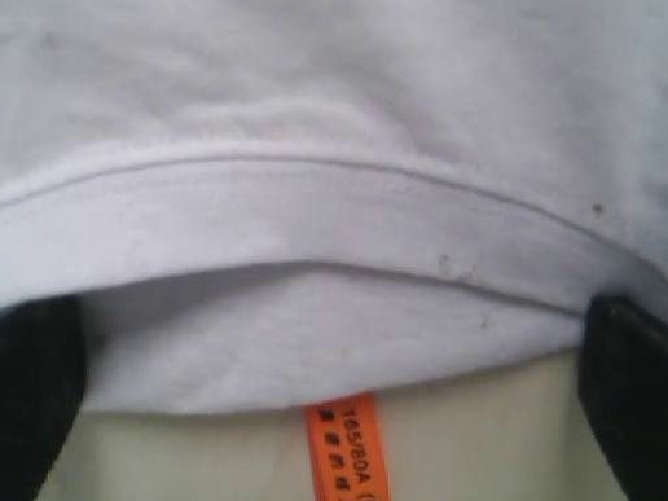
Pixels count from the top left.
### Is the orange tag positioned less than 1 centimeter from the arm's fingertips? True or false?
false

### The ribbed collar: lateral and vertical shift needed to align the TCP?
left: 0.5 centimeters; up: 3.1 centimeters

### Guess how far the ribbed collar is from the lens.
9.9 centimeters

